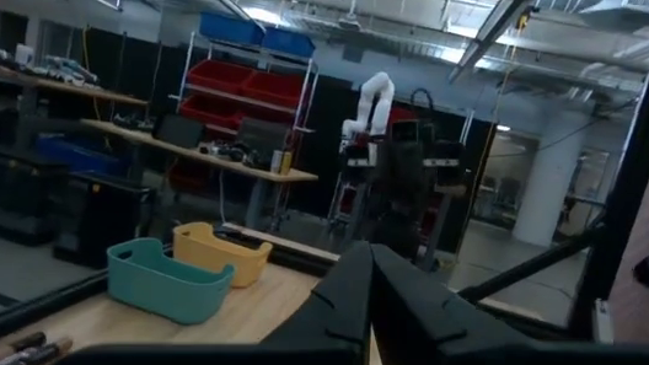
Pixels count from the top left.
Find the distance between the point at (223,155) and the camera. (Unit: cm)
281.1

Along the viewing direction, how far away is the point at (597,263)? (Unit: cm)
69.0

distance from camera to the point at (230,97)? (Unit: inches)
131.9

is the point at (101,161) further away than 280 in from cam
no

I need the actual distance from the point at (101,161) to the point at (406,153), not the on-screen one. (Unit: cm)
292.3

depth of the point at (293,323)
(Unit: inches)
2.5

